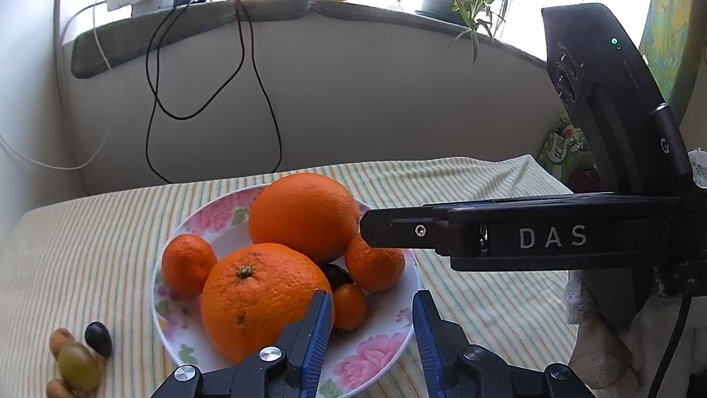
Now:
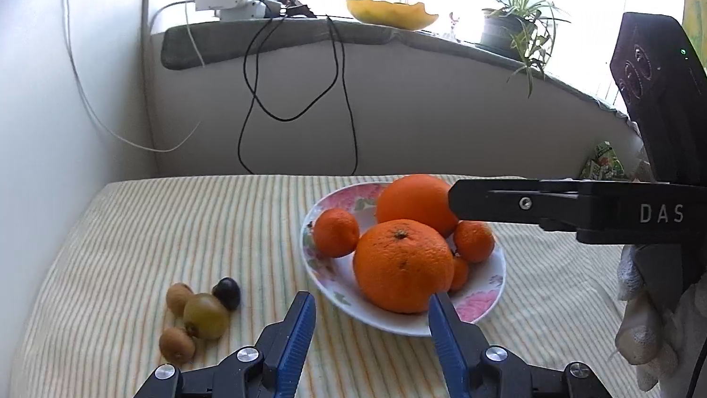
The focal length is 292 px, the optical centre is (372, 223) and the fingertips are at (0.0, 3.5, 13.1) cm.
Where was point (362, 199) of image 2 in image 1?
[241, 209]
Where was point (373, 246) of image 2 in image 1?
[211, 290]
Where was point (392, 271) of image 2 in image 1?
[228, 327]
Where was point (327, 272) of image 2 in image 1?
[182, 316]
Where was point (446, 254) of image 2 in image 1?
[312, 295]
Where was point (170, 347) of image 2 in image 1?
out of view
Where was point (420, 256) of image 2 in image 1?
[264, 306]
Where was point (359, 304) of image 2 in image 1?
[210, 360]
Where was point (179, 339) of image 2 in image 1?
[57, 392]
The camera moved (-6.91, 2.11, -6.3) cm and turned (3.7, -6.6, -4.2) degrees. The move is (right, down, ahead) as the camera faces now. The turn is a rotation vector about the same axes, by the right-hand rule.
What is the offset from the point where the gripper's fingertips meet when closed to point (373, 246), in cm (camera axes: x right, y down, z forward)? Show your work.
Same point in image 1: (211, 290)
Lens distortion: too large to triangulate
Depth ≈ 19.8 cm
Right of the camera = (x − centre x) × depth ÷ focal length = (373 − 372) × 19.8 ÷ 292 = 0.1 cm
Down from the camera = (y − centre y) × depth ÷ focal length = (246 − 223) × 19.8 ÷ 292 = 1.6 cm
From the fingertips = (right, down, depth) − fingertips = (0.1, 1.6, 19.8) − (0.0, 3.5, 13.1) = (0.1, -1.9, 6.7) cm
Is that point where the fingertips would close? no
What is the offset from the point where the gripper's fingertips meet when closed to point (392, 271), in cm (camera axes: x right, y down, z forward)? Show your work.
Same point in image 1: (228, 327)
Lens distortion: too large to triangulate
Depth ≈ 18.5 cm
Right of the camera = (x − centre x) × depth ÷ focal length = (392 − 372) × 18.5 ÷ 292 = 1.3 cm
Down from the camera = (y − centre y) × depth ÷ focal length = (271 − 223) × 18.5 ÷ 292 = 3.0 cm
From the fingertips = (right, down, depth) − fingertips = (1.3, 3.0, 18.5) − (0.0, 3.5, 13.1) = (1.3, -0.5, 5.4) cm
Is that point where the fingertips would close? no
